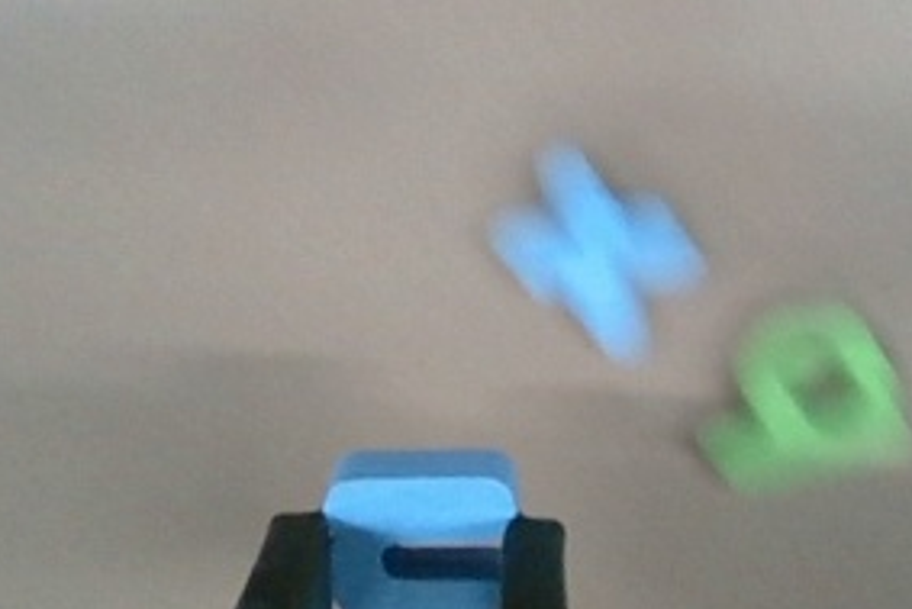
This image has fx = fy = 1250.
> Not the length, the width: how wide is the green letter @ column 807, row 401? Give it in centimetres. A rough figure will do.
3 cm.
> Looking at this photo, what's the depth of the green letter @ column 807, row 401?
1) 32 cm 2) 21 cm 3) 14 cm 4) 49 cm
2
